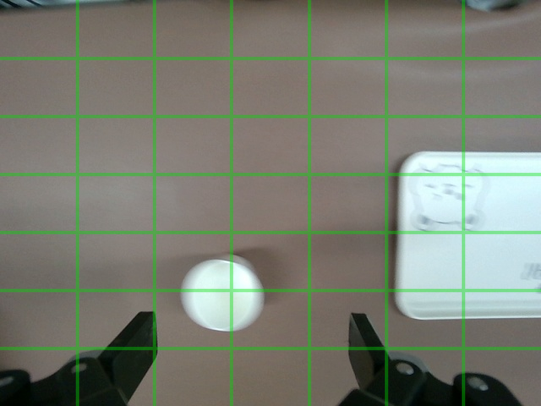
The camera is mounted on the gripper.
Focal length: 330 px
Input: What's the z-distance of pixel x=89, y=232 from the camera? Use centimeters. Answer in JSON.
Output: {"value_cm": 42.3}
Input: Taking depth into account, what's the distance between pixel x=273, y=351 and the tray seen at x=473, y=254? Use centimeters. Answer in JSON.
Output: {"value_cm": 30.0}
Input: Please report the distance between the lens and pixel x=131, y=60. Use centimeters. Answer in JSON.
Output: {"value_cm": 41.1}
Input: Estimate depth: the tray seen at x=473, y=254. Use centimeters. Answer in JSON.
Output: {"value_cm": 43.9}
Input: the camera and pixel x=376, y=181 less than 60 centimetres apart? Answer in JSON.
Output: {"value": true}
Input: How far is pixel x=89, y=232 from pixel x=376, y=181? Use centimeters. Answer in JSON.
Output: {"value_cm": 38.1}
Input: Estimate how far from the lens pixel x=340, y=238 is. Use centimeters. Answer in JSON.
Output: {"value_cm": 43.5}
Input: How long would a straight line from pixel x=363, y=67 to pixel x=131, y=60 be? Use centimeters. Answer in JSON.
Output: {"value_cm": 29.5}
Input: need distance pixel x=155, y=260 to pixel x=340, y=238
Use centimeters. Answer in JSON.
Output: {"value_cm": 24.4}
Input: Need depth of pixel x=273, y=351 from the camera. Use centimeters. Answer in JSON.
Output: {"value_cm": 44.2}
